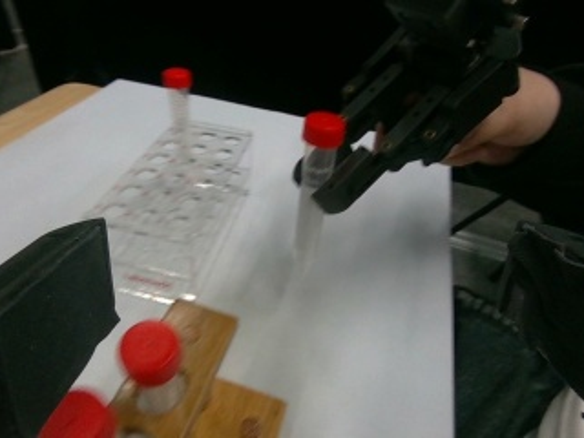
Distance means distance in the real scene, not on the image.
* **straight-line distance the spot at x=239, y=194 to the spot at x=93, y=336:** 33.7 centimeters.
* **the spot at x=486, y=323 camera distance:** 36.5 centimeters.
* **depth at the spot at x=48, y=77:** 134.9 centimeters.
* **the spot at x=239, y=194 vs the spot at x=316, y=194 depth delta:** 19.1 centimeters.
